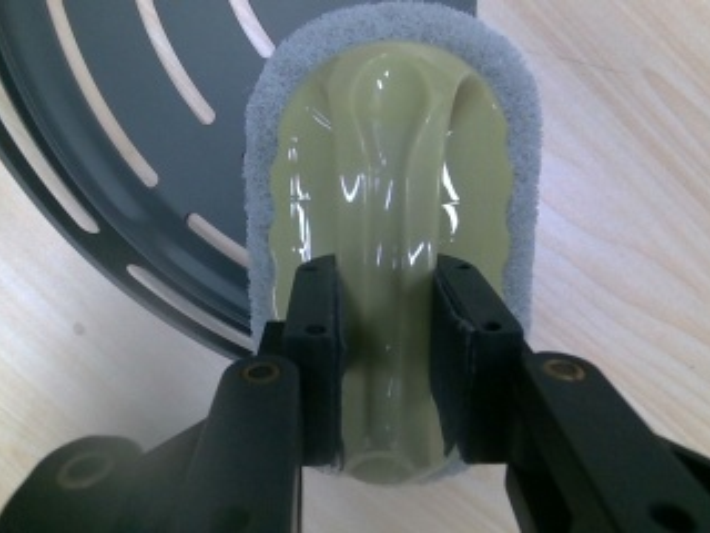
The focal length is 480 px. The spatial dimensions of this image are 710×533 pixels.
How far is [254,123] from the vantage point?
119 millimetres

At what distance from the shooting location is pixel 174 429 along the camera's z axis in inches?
9.80

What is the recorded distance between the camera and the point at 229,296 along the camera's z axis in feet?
0.77

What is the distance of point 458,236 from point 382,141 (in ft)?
0.12

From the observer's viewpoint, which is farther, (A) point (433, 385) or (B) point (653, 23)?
(B) point (653, 23)

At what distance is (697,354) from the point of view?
239mm

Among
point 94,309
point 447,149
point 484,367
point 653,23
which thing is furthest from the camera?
point 94,309

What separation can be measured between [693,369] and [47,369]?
1.073 feet

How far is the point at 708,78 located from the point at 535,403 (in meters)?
0.22

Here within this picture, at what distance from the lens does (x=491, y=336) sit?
0.08 m

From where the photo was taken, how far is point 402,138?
3.76 inches

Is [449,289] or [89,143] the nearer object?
[449,289]

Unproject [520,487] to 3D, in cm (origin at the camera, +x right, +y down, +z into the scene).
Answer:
(2.5, 3.4, 7.5)

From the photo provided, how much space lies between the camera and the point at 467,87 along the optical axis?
0.347ft

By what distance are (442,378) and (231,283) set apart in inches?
6.40

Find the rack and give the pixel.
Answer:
[114, 123]

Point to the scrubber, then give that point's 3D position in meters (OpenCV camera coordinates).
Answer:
(391,167), at (0.007, -0.019, 0.095)

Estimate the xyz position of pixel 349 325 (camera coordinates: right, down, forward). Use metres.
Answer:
(-0.001, 0.012, 0.099)

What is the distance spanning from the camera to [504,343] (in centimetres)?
7.7
